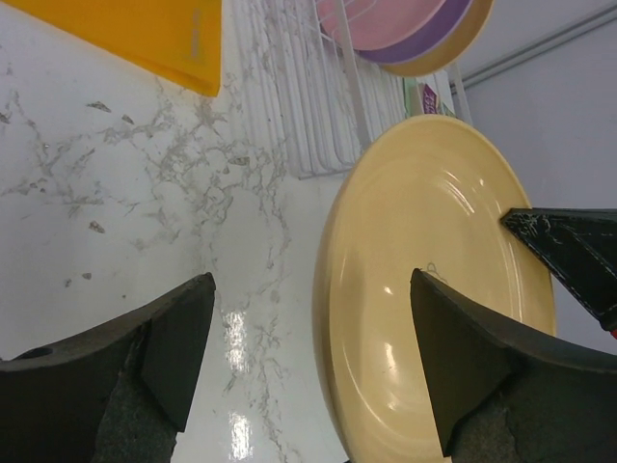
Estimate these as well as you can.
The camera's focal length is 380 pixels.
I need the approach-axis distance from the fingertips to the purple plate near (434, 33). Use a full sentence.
Looking down the gripper's axis, the fingertips are behind the purple plate near (434, 33) by 0.411 m.
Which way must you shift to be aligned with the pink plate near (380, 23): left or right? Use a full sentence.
The pink plate near (380, 23) is positioned to the gripper's right.
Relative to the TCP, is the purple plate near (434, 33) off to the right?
Yes.
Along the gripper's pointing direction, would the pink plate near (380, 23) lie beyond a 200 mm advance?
Yes.
